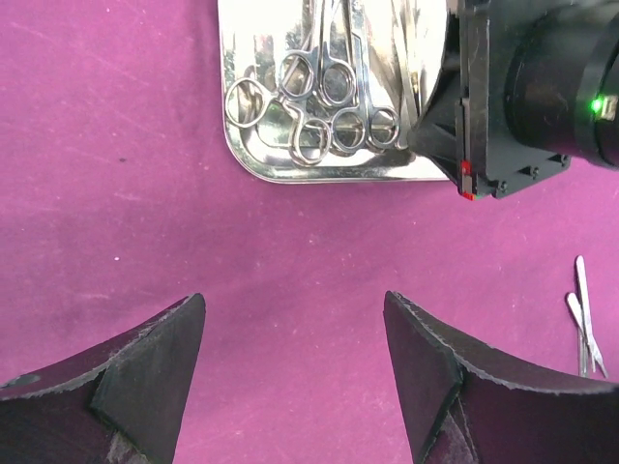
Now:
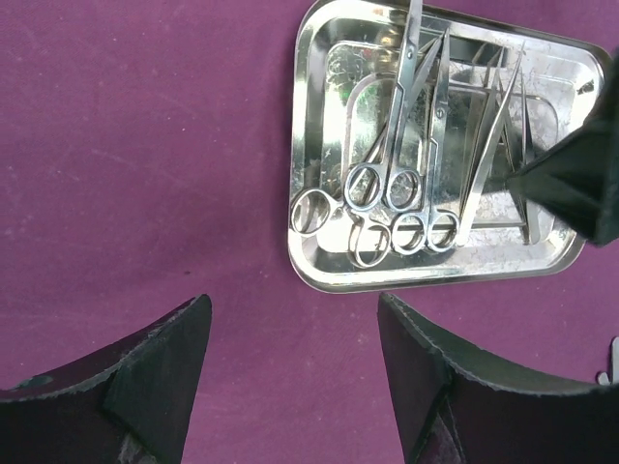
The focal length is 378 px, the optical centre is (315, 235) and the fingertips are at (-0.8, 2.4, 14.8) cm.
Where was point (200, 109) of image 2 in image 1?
out of view
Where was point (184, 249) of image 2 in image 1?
[117, 135]
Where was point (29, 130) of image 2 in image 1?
out of view
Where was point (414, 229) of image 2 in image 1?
[353, 125]
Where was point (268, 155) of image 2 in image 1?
[197, 40]
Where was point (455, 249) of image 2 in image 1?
[397, 148]
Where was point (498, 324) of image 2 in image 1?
[455, 231]
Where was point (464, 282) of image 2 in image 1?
[412, 181]
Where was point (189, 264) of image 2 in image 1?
[123, 151]
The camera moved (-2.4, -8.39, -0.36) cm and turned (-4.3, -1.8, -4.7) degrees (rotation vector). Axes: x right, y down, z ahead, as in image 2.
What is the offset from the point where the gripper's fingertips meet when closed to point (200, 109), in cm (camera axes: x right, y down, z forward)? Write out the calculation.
Same point in image 1: out of view, so can't triangulate
Depth by eye ≈ 18.8 cm
Right of the camera = (x − centre x) × depth ÷ focal length = (200 − 315) × 18.8 ÷ 378 = -5.7 cm
Down from the camera = (y − centre y) × depth ÷ focal length = (109 − 235) × 18.8 ÷ 378 = -6.3 cm
Offset = (right, down, depth) − fingertips = (-5.7, -6.3, 18.8) − (-0.8, 2.4, 14.8) = (-4.9, -8.7, 4.0) cm
If I closed now, would that point be between the fingertips? no
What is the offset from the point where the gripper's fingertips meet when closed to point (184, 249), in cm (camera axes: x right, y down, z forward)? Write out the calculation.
Same point in image 1: (117, 135)
Lens distortion: small
With the camera's turn undone = (117, 135) rotated by (4.3, 1.8, 4.7) degrees = (137, 90)
Disparity in y = 90 − 249 = -159 px
Pixels from centre = 90 − 235 = -145 px
Depth = (focal length × move down − pixels from centre × move ahead) ÷ disparity = (378 × (-8.39) − (-145) × (-0.36)) ÷ (-159) = (-3171.42 − 52.2) ÷ (-159) = -3223.62 ÷ (-159) = 20.3 cm
Right of the camera = (x − centre x) × depth ÷ focal length = (184 − 315) × 20.3 ÷ 378 = -7.0 cm
Down from the camera = (y − centre y) × depth ÷ focal length = (249 − 235) × 20.3 ÷ 378 = 0.8 cm
Offset = (right, down, depth) − fingertips = (-7.0, 0.8, 20.3) − (-0.8, 2.4, 14.8) = (-6.2, -1.6, 5.5) cm
If I closed now, would that point be between the fingertips? no
